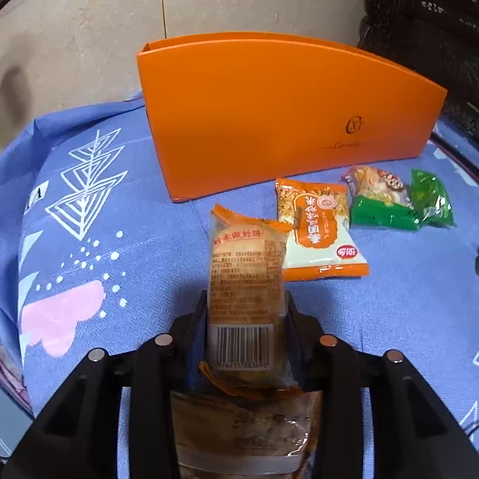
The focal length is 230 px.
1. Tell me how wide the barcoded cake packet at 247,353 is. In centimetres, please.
That'd be about 3.7 cm.
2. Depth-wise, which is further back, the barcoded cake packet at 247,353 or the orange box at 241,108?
Looks like the orange box.
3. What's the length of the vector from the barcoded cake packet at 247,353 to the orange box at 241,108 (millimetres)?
Just about 135 mm.
